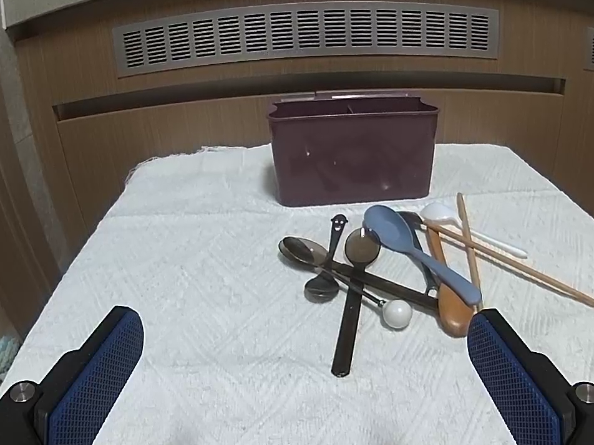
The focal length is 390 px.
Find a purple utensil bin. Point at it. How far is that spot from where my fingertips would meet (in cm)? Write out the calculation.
Where the fingertips would meet: at (302, 294), depth ~ 13.1 cm
Purple utensil bin: at (339, 149), depth ~ 39.7 cm
Forward = object depth - fingertip depth = 39.7 - 13.1 = 26.6 cm
Right of the fingertips ~ 3.7 cm
Down from the fingertips ~ -8.2 cm
Distance = sqrt(forward**2 + right**2 + down**2) = sqrt(26.6**2 + 3.7**2 + (-8.2)**2) = 28.1 cm
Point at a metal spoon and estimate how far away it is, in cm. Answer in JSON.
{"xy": [321, 287], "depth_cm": 30.1}
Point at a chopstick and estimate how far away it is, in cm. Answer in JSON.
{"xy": [467, 242], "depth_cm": 33.3}
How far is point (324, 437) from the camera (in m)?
0.186
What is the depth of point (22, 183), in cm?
51.1
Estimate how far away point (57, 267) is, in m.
0.602
